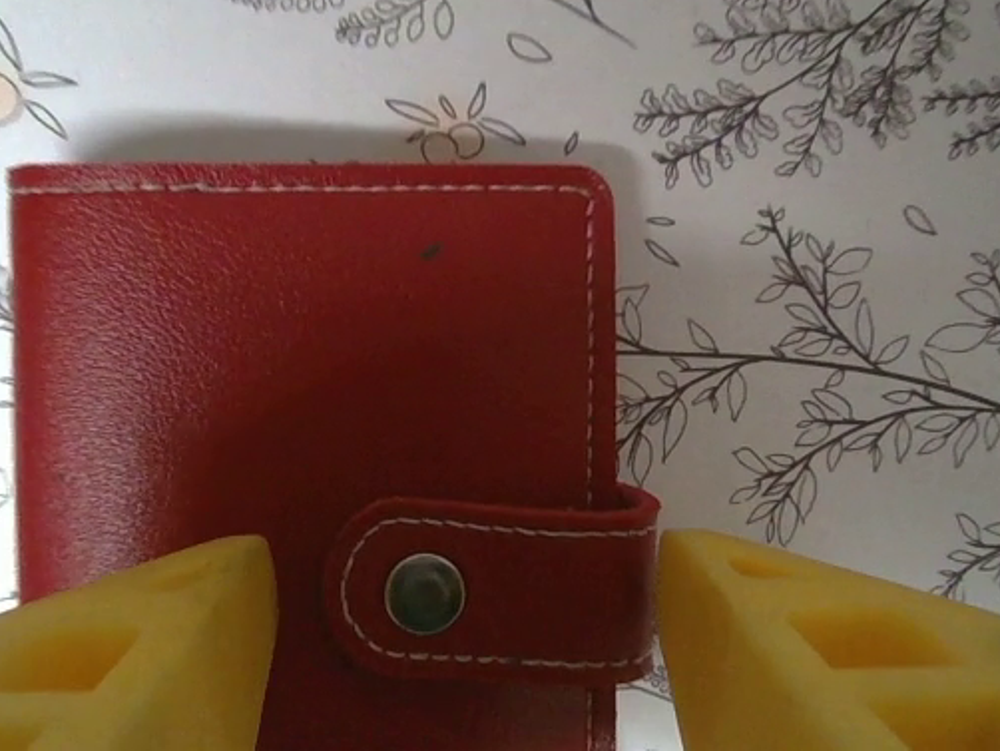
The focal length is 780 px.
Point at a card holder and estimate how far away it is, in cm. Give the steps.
Pixel: (313, 433)
Endpoints: (16, 457), (616, 457)
Size in pixels = 616 - 16 = 600 px
Actual size: about 7.5 cm
Distance = focal length * actual size / size in pixels = 780 * 7.5 / 600 = 9.8 cm
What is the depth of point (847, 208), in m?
0.110
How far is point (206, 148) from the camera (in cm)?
10.8
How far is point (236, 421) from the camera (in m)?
0.095
